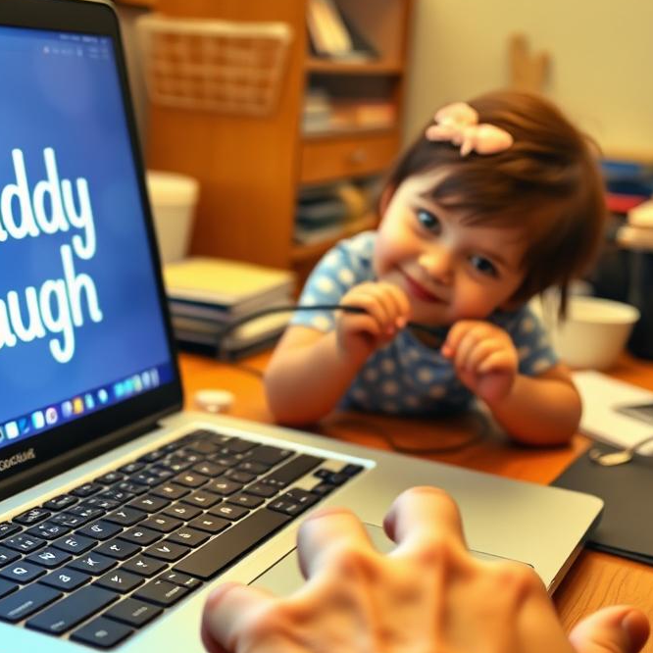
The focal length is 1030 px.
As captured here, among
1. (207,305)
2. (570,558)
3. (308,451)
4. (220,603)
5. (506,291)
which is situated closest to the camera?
(220,603)

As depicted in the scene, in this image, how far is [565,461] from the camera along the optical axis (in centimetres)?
91

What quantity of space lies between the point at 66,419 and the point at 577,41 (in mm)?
1540

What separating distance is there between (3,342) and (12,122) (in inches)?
5.9

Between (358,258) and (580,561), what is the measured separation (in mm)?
427

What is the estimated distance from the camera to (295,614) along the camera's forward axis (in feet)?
1.32

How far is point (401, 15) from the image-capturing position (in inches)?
79.9

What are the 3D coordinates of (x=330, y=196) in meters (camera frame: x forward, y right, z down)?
(1.80, 0.01, -0.22)

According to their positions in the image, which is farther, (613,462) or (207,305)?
(207,305)

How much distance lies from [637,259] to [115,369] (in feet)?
2.60

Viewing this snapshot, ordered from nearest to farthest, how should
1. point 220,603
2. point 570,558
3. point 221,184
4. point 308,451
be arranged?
point 220,603, point 570,558, point 308,451, point 221,184

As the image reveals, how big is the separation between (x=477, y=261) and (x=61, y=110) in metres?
0.37

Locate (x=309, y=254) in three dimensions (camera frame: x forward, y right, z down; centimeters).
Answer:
(163, -3, -11)

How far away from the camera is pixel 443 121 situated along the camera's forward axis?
95 centimetres

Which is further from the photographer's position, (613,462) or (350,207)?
(350,207)

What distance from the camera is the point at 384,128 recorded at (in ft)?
6.56

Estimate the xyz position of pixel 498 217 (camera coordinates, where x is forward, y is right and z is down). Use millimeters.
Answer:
(887, 146, -93)

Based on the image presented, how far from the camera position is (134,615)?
1.60 ft

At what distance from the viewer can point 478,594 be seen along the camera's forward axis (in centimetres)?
41

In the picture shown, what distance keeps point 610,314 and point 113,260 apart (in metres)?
0.74

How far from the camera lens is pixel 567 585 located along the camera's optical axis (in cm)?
65

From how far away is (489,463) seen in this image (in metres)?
0.90
